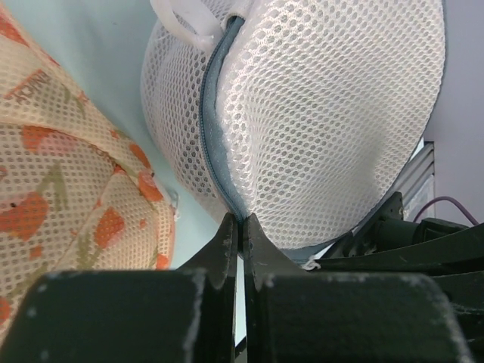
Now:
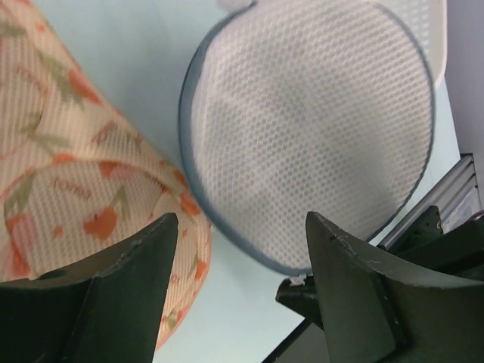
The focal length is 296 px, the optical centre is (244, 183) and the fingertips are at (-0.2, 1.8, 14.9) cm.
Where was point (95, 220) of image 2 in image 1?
[13, 211]
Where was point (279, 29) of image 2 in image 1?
out of view
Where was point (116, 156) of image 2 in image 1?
[48, 121]
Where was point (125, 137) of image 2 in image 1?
[63, 95]
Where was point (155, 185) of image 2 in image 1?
[104, 163]
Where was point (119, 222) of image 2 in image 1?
[50, 214]
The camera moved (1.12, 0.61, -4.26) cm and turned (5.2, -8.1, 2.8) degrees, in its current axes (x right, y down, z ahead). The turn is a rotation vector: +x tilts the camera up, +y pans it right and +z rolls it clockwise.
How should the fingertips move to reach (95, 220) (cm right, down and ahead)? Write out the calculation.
Match in image 1: (13, 211)
Lens distortion: small
Without the rotation = (13, 211) rotated by (-5.2, 8.1, -2.8) degrees = (74, 244)
Shift in y = 244 − 220 = 24 px
Pixels from centre = 244 − 183 = 61 px
Depth = (focal length × move down − pixels from centre × move ahead) / shift = (296 × 0.61 − 61 × (-4.26)) / 24 = (180.56 − (-259.86)) / 24 = 440.42 / 24 = 18.4 cm
Right of the camera = (x − centre x) × depth / focal length = (95 − 244) × 18.4 / 296 = -9.3 cm
Down from the camera = (y − centre y) × depth / focal length = (220 − 183) × 18.4 / 296 = 2.3 cm
Offset = (right, down, depth) − fingertips = (-9.3, 2.3, 18.4) − (-0.2, 1.8, 14.9) = (-9.1, 0.5, 3.5) cm
If I closed now, would that point be between the fingertips? no
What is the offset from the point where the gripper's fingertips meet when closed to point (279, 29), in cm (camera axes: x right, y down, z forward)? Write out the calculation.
Match in image 1: out of view, so can't triangulate
Estimated depth ≈ 15.1 cm
Right of the camera = (x − centre x) × depth / focal length = (279 − 244) × 15.1 / 296 = 1.8 cm
Down from the camera = (y − centre y) × depth / focal length = (29 − 183) × 15.1 / 296 = -7.9 cm
Offset = (right, down, depth) − fingertips = (1.8, -7.9, 15.1) − (-0.2, 1.8, 14.9) = (2.0, -9.7, 0.2) cm
If I closed now, would that point be between the fingertips? no
